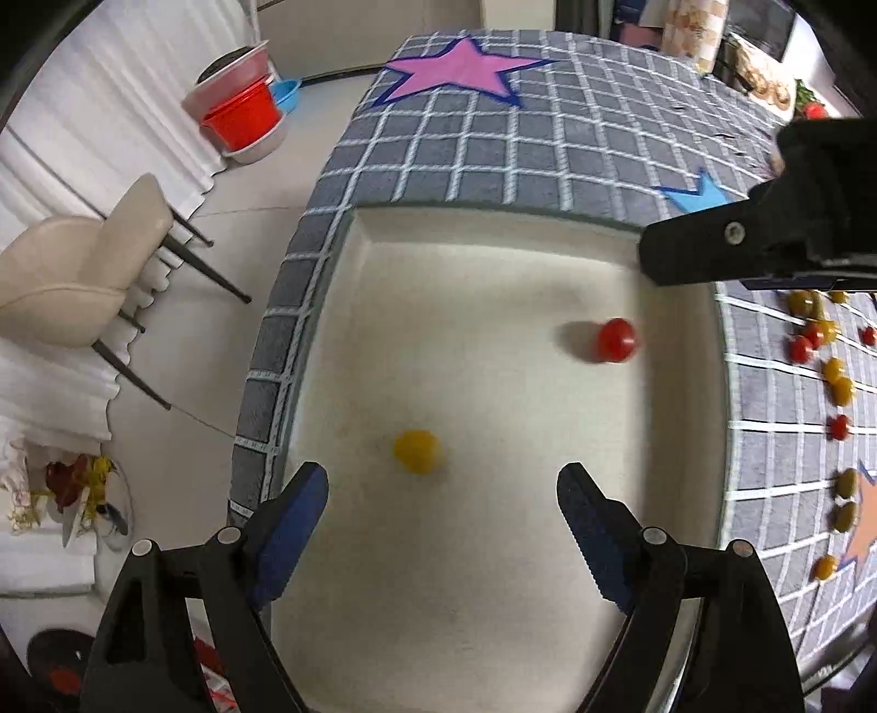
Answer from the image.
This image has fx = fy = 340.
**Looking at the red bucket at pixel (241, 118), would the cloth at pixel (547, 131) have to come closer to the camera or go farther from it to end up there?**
farther

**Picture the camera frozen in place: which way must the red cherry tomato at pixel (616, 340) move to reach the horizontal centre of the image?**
left

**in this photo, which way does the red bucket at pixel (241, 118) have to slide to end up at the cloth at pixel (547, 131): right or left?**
right

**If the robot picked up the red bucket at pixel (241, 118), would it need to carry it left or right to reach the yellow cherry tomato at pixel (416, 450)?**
right

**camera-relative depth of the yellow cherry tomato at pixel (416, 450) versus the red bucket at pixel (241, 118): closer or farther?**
closer

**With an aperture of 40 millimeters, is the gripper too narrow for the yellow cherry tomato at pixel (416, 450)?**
No.

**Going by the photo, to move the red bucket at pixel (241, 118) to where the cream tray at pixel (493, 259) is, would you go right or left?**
right

